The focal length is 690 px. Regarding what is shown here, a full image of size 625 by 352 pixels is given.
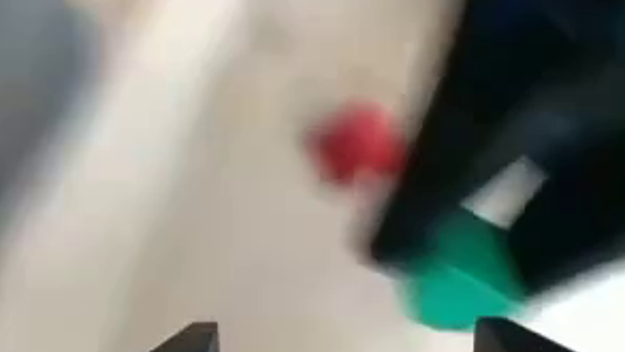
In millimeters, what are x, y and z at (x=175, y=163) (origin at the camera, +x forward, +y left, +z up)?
(254, 51, 5)

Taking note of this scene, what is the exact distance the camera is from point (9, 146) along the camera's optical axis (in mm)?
215

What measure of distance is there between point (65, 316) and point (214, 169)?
0.08 metres

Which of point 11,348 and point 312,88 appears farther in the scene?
point 312,88

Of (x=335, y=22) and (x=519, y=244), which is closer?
(x=519, y=244)

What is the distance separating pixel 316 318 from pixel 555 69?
155mm

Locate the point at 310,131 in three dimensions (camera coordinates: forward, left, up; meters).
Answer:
(0.306, 0.002, 0.019)

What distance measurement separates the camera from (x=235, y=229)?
0.26 m

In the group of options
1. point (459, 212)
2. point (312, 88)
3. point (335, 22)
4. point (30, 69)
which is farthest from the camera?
point (335, 22)

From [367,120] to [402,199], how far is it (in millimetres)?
143

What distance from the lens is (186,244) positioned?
0.24 metres

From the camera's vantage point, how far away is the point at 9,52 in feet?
0.75

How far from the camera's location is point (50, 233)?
0.21 metres

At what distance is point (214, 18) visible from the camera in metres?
0.29

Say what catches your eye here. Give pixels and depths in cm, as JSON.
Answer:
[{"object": "red block", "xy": [355, 141], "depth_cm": 29.7}, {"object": "green block", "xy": [461, 289], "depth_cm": 17.5}]

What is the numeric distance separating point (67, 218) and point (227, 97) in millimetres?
91

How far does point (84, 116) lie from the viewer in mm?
236

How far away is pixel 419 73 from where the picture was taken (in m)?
0.38
